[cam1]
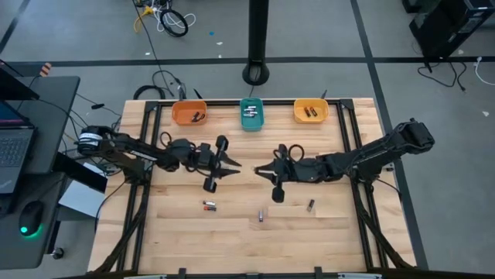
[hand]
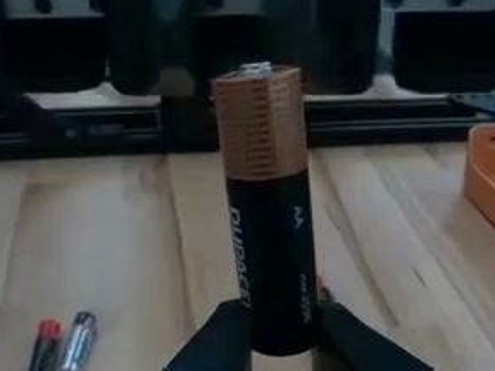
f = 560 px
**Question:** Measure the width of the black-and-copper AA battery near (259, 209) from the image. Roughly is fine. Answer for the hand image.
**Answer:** 13 mm, roughly.

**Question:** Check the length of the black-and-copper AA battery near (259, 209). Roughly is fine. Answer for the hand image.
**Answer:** About 49 mm, I think.

